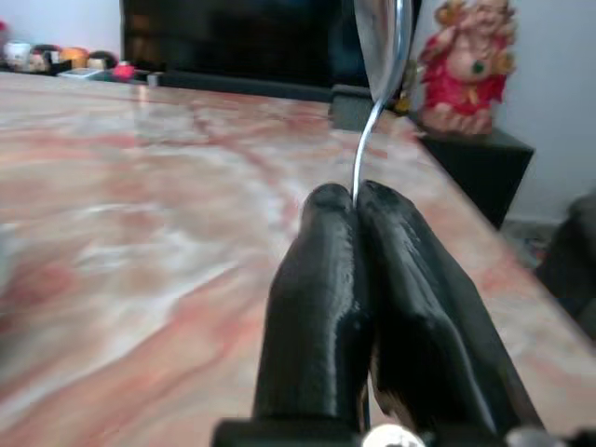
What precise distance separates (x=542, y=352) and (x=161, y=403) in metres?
0.210

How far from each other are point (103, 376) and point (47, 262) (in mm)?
106

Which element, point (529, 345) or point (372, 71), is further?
point (529, 345)

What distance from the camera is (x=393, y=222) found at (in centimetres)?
7.2

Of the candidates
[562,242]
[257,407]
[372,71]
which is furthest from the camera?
[562,242]

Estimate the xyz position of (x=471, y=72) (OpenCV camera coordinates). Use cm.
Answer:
(61.8, -52.2, 132.7)

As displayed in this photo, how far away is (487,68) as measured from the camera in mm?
1327

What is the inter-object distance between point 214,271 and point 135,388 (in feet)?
0.298

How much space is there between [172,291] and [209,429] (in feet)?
0.306

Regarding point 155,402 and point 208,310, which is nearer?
point 155,402

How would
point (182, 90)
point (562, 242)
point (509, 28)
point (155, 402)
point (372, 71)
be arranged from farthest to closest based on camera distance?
1. point (509, 28)
2. point (562, 242)
3. point (182, 90)
4. point (155, 402)
5. point (372, 71)

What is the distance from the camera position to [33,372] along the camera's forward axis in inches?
6.69

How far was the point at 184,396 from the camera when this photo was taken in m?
0.167

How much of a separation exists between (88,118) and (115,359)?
428 millimetres

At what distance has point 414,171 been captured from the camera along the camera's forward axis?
1.547 feet

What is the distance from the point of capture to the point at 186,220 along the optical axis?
30.0 cm

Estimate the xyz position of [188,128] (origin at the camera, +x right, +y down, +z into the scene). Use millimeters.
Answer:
(-152, -123, 513)

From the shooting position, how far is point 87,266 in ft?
0.774

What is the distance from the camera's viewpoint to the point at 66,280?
0.224m

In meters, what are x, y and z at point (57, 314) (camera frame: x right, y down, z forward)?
(-0.132, 0.052, 0.202)

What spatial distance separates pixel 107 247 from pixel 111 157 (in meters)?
0.171

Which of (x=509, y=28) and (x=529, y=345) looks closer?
(x=529, y=345)

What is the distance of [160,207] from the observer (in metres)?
0.313
